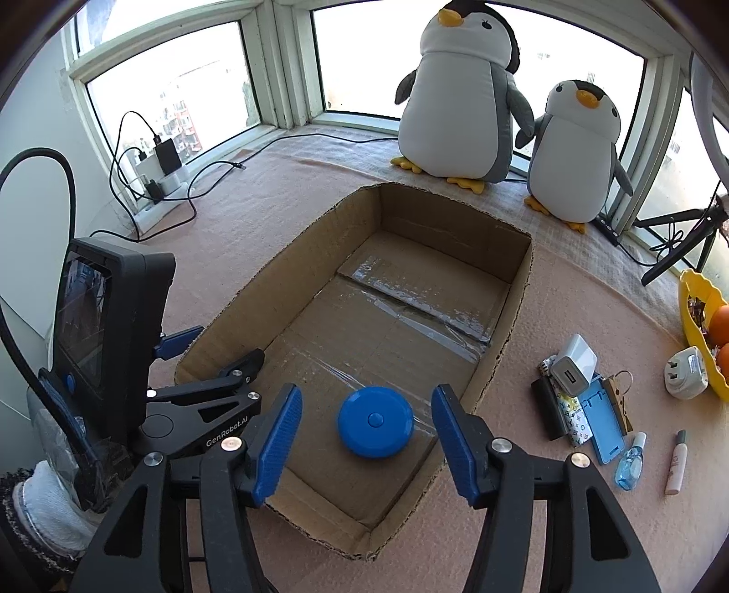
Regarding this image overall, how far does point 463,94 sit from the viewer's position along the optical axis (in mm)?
260

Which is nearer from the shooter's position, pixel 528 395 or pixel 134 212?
pixel 528 395

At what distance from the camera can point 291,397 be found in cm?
10.3

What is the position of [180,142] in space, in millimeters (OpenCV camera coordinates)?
(-386, -362, 403)

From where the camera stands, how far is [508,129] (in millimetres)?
284

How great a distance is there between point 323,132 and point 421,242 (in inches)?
16.60

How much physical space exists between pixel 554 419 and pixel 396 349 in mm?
139

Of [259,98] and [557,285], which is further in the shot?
[259,98]

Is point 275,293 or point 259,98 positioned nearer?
point 275,293

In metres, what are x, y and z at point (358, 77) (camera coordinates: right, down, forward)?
(-0.017, -0.511, 0.439)

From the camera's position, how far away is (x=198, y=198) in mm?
400

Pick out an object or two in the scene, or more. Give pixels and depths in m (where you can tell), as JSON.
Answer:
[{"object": "light blue phone case", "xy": [606, 421]}, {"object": "small blue bottle", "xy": [630, 461]}, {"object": "white charger block", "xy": [572, 365], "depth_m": 0.167}, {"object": "open brown cardboard box", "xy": [520, 292], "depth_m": 0.181}]

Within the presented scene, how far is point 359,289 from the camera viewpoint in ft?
0.83

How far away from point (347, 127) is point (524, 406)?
605mm

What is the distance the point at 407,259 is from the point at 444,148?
0.20 meters

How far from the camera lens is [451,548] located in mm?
137

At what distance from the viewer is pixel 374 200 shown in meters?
0.27

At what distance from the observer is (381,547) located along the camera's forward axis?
0.09 meters
